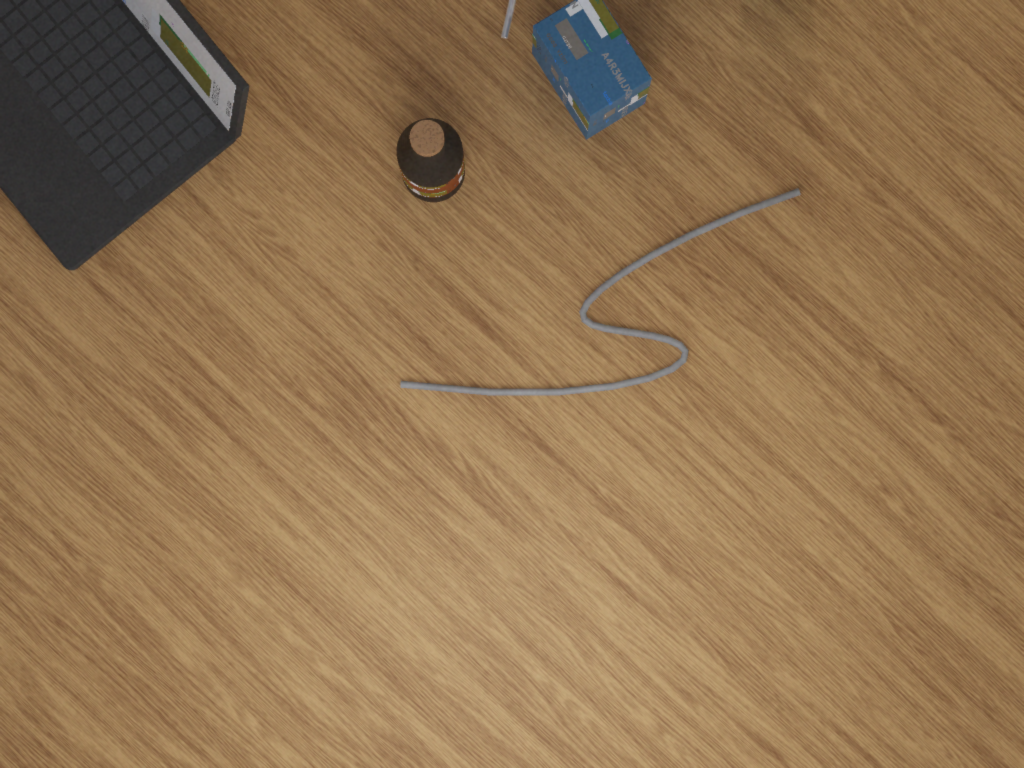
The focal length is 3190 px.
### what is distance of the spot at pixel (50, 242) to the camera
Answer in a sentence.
In this image, the depth of the spot at pixel (50, 242) is roughly 299 centimetres.

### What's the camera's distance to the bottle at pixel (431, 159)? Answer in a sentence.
The bottle at pixel (431, 159) lies at roughly 281 centimetres from the camera.

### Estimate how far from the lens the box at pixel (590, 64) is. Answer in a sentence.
The distance between the camera and the box at pixel (590, 64) comes out to 286 centimetres.

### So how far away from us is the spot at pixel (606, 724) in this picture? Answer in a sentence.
In this image, the depth of the spot at pixel (606, 724) is roughly 298 centimetres.

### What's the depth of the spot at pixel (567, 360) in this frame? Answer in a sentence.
The camera is separated from the spot at pixel (567, 360) by 300 centimetres.

